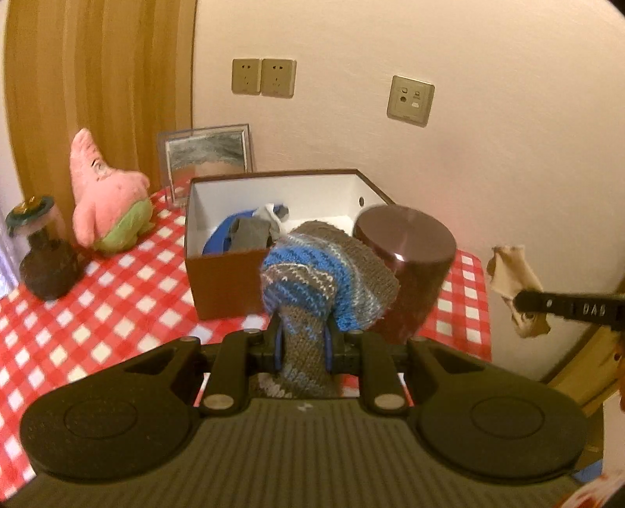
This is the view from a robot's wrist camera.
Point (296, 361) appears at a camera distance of 11 cm.
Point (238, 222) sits 47 cm from the camera.
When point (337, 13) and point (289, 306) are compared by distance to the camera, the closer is point (289, 306).
